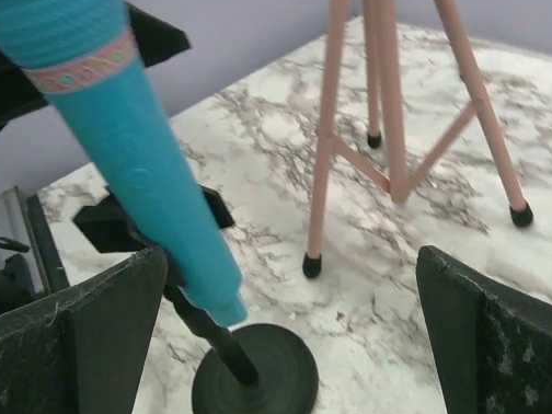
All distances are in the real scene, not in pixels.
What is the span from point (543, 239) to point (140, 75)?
398 millimetres

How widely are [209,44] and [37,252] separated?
452 mm

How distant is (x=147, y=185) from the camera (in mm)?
170

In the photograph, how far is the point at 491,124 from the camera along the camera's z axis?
0.347m

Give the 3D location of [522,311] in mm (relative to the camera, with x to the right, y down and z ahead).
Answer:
(50, 21, 83)

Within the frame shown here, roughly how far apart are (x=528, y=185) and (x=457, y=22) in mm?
229

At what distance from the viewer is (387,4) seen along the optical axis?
315 millimetres

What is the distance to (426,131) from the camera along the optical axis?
1.826ft

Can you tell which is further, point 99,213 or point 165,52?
point 165,52

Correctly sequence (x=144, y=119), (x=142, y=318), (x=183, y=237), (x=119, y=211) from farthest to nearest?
1. (x=119, y=211)
2. (x=183, y=237)
3. (x=144, y=119)
4. (x=142, y=318)

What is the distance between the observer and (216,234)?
20.8 cm

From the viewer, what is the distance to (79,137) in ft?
0.514

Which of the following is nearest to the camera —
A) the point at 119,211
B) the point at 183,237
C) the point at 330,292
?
the point at 183,237

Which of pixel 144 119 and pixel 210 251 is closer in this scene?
pixel 144 119

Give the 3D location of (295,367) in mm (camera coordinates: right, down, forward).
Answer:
(17, 136, 366)

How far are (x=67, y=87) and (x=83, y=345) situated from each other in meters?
0.083

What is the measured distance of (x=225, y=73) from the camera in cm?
83.0

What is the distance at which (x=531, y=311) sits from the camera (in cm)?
8.3

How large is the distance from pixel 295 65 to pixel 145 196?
68.0 centimetres

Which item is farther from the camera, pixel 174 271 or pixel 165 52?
pixel 165 52

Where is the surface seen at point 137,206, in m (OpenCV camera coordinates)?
(-0.056, 0.000, 0.177)

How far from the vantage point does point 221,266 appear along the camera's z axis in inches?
8.46

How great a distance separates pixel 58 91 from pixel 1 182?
0.692 meters
